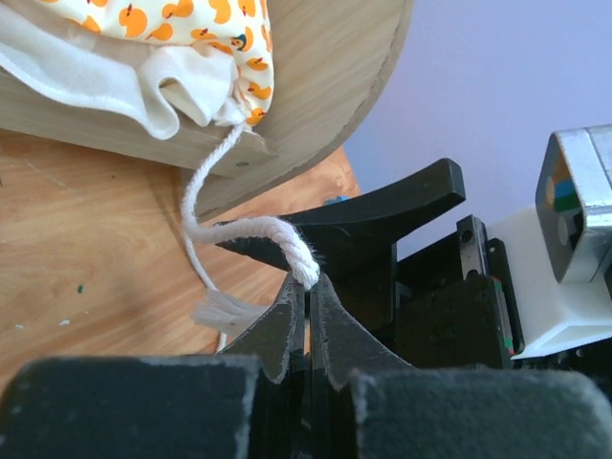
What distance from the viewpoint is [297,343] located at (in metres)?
0.086

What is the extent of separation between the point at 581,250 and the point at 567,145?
34 mm

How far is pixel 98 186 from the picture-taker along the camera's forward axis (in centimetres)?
32.8

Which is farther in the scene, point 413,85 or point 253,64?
point 413,85

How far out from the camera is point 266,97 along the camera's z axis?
28.8cm

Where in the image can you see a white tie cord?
(249,229)

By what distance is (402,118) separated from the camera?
0.657 meters

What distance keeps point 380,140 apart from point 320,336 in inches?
24.82

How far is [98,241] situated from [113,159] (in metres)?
0.074

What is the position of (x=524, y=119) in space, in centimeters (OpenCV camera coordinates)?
(30.5, -15.4, 57.0)

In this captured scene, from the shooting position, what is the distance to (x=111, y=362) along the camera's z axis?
34mm

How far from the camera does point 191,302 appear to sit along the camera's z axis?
1.187 ft

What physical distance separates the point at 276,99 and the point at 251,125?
31mm

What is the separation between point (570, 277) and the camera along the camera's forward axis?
139 millimetres

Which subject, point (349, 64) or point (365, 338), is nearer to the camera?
point (365, 338)

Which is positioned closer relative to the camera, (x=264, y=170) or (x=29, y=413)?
(x=29, y=413)

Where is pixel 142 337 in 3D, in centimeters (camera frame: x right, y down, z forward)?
(-12.6, 8.3, 31.9)

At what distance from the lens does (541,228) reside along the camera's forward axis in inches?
6.11
